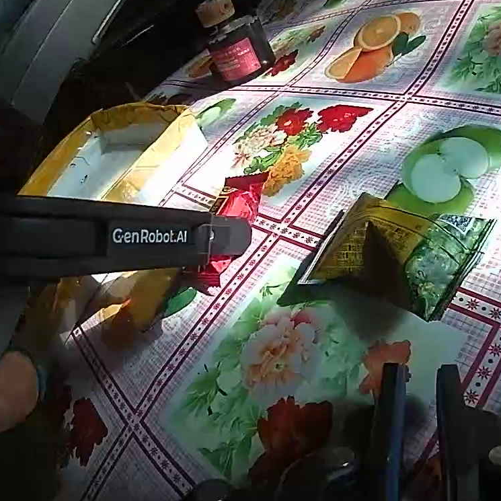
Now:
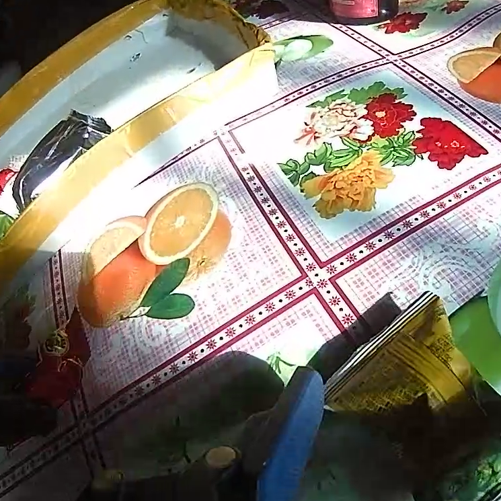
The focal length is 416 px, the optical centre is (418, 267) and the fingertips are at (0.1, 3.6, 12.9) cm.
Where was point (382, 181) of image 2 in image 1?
[303, 158]
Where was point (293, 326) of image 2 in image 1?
[272, 263]
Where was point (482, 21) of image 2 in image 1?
[340, 33]
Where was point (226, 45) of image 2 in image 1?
[155, 132]
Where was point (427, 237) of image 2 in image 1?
[347, 171]
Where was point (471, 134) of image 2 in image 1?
[357, 104]
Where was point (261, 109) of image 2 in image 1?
[200, 160]
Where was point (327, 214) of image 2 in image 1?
[272, 193]
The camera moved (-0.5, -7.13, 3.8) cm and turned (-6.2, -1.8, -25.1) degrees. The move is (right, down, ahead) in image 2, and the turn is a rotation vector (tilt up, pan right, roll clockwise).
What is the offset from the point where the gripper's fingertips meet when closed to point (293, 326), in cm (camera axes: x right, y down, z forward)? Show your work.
In image 1: (272, 263)
Lens distortion: small
Without the rotation = (272, 263) rotated by (6.2, 1.8, 25.1) degrees = (309, 160)
Disparity in y = 160 - 326 = -166 px
Pixels from centre = 160 - 267 = -107 px
Depth = (focal length · move down - pixels from centre · move ahead) / disparity = (416 · (-7.13) - (-107) · 3.8) / (-166) = (-2966.08 - (-406.6)) / (-166) = -2559.48 / (-166) = 15.4 cm
Right of the camera ≈ -4.8 cm
Down from the camera ≈ 2.3 cm
From the fingertips = (right, down, depth) - fingertips = (-4.8, 2.3, 15.4) - (0.1, 3.6, 12.9) = (-4.9, -1.3, 2.5) cm
Would the fingertips close on that exact spot? no
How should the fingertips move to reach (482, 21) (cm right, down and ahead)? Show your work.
In image 1: (340, 33)
Lens distortion: too large to triangulate
Depth by eye ≈ 26.8 cm
Right of the camera ≈ 4.8 cm
Down from the camera ≈ -18.4 cm
From the fingertips = (right, down, depth) - fingertips = (4.8, -18.4, 26.8) - (0.1, 3.6, 12.9) = (4.7, -22.0, 13.9) cm
Would the fingertips close on that exact spot? no
